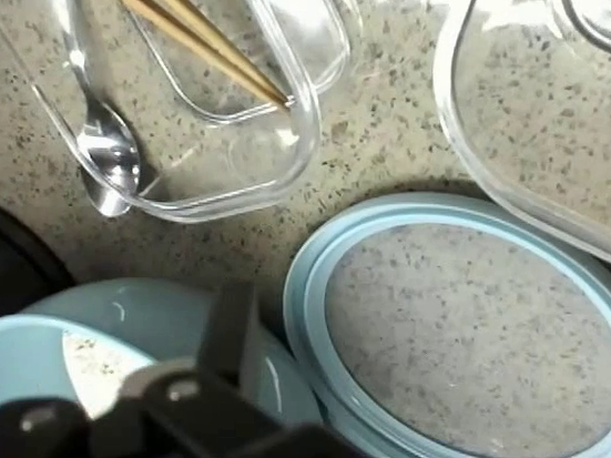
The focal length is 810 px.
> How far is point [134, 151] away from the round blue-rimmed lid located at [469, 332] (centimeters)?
19.6 cm.
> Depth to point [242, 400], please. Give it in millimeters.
114 mm.
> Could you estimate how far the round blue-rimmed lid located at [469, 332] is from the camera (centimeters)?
40.8 cm.
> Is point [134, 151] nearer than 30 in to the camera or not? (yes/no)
Yes.
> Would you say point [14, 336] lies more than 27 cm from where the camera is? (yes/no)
Yes.
